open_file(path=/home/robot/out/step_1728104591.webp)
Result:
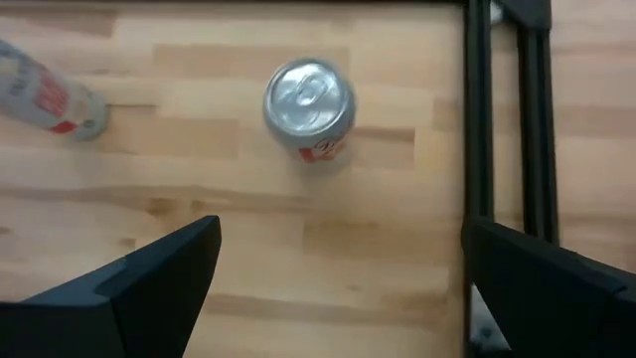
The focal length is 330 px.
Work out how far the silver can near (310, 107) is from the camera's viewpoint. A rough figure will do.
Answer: approx. 8 in
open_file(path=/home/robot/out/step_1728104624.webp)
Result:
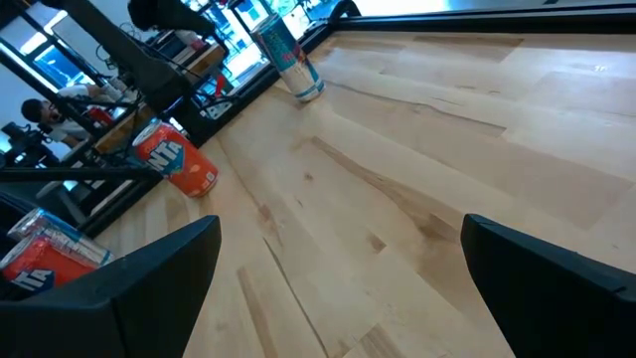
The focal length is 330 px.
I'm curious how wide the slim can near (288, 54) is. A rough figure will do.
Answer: approx. 2 in
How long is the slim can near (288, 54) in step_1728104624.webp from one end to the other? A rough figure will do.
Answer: approx. 5 in
